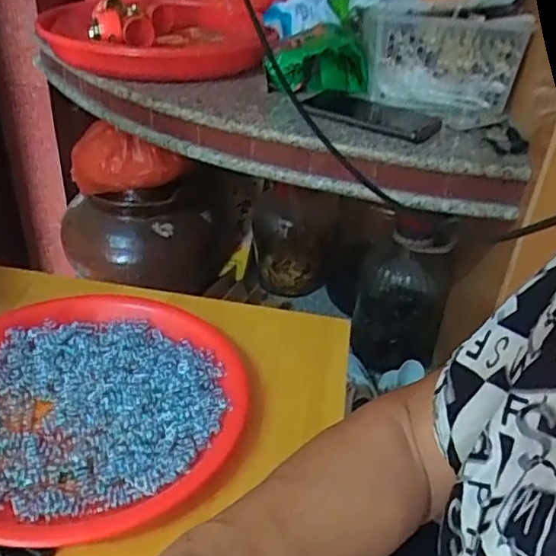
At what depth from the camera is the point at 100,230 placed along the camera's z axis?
3.639 ft

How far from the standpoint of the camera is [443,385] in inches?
13.70

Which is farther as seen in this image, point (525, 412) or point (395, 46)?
point (395, 46)

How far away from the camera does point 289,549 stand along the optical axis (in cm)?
29.4

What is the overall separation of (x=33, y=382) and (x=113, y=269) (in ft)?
2.22

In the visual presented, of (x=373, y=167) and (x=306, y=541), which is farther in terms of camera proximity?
(x=373, y=167)

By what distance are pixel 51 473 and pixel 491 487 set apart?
10.55 inches

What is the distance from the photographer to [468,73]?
2.512ft

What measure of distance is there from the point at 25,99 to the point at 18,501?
94.9cm

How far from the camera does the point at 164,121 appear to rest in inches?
30.13

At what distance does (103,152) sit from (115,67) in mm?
261

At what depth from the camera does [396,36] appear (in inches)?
29.79

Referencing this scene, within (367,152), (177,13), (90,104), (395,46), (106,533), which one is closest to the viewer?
(106,533)

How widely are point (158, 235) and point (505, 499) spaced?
928mm

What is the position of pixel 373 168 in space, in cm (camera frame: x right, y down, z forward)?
(11.0, -12.6, 69.3)

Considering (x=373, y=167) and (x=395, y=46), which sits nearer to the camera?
(x=373, y=167)

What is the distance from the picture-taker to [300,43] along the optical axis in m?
0.82

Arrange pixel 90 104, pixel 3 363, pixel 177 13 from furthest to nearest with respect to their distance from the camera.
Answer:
pixel 177 13 > pixel 90 104 > pixel 3 363

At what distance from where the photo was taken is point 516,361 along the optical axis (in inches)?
11.91

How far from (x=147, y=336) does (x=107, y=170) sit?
621mm

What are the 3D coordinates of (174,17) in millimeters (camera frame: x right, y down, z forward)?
(-180, -453, 1044)

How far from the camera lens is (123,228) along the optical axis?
1.10m

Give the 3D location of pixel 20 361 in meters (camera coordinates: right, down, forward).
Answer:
(-0.197, 0.064, 0.458)
